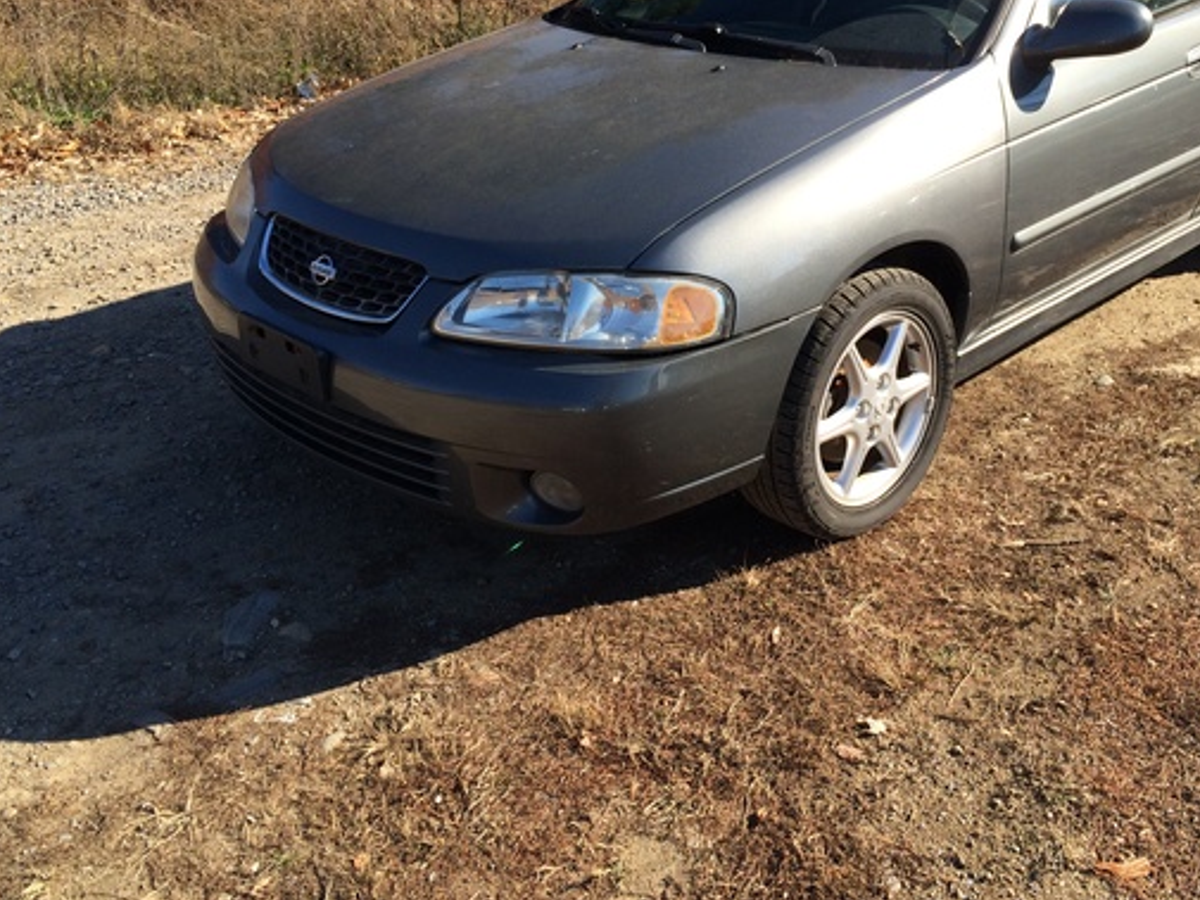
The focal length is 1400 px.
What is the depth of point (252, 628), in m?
3.33
